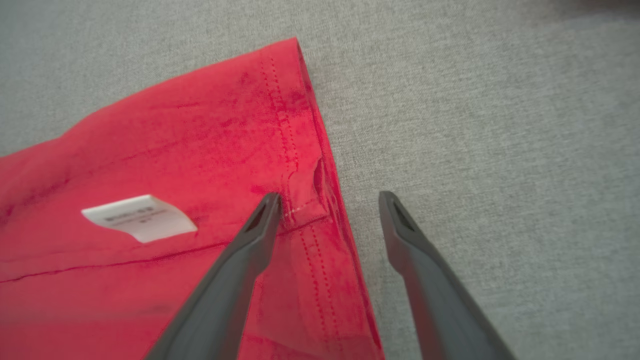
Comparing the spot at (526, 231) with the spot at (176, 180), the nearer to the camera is the spot at (526, 231).
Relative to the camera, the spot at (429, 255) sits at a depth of 7.6 cm.
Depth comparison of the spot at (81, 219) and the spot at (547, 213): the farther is the spot at (81, 219).
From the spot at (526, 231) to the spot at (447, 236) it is 3.4 cm.
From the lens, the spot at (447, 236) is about 11.0 cm away.
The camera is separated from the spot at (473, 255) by 10.7 cm.
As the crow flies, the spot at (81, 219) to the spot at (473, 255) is 20.1 cm.
